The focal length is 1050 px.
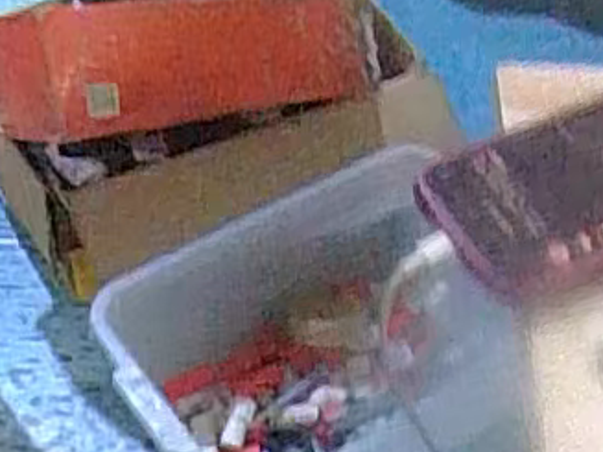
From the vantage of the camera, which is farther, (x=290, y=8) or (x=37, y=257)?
(x=37, y=257)

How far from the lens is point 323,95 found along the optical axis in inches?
36.62

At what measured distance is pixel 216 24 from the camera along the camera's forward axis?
0.829 m

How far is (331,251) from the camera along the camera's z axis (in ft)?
2.940

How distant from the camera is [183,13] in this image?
31.82 inches

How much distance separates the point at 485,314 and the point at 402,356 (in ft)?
0.279

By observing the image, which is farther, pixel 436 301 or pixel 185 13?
pixel 436 301

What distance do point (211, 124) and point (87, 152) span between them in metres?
0.127

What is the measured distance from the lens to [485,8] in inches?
57.91

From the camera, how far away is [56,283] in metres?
1.020

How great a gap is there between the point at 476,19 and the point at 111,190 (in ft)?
2.374

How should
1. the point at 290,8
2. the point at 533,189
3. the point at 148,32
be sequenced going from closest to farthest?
1. the point at 533,189
2. the point at 148,32
3. the point at 290,8

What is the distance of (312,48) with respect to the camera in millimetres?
889

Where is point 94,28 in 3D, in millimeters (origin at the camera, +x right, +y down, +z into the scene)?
(-149, -143, 784)

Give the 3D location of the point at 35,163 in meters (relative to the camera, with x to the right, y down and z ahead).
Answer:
(-0.229, -0.053, 0.930)

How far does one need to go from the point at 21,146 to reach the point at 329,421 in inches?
14.06

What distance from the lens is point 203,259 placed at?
84.9 centimetres

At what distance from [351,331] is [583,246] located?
509 mm

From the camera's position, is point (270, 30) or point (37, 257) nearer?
point (270, 30)

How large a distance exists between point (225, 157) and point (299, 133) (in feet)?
0.233

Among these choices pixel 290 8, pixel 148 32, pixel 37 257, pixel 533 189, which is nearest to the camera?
pixel 533 189

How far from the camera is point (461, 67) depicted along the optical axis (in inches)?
58.92

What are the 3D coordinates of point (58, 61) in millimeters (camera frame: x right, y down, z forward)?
(-185, -125, 824)
